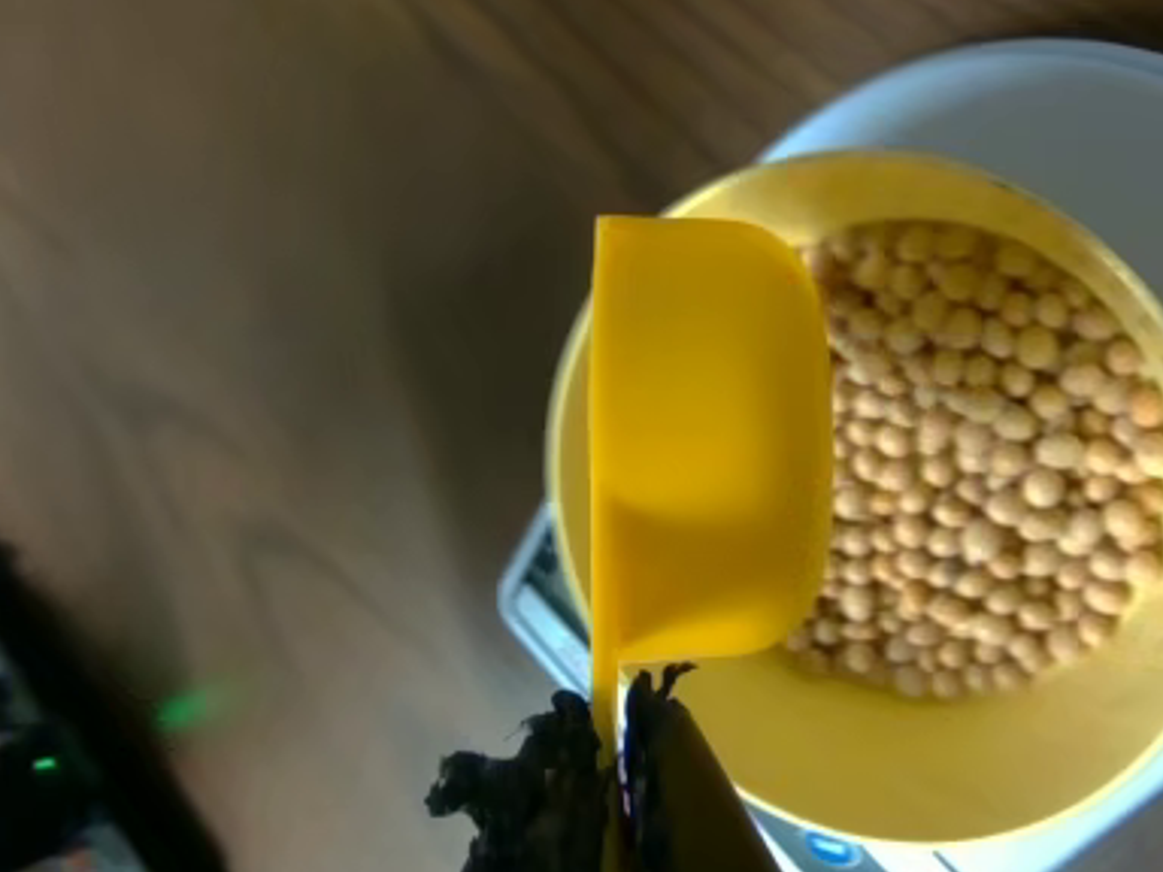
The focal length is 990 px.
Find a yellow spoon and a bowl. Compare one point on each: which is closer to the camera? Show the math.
Yellow spoon: pixel (704, 337), depth ≈ 11.9 cm
Bowl: pixel (873, 764), depth ≈ 18.5 cm
Comparison: 11.9 < 18.5
Closer to the camera: yellow spoon
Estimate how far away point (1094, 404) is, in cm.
17.3
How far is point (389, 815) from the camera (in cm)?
38.3
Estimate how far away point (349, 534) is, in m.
0.371
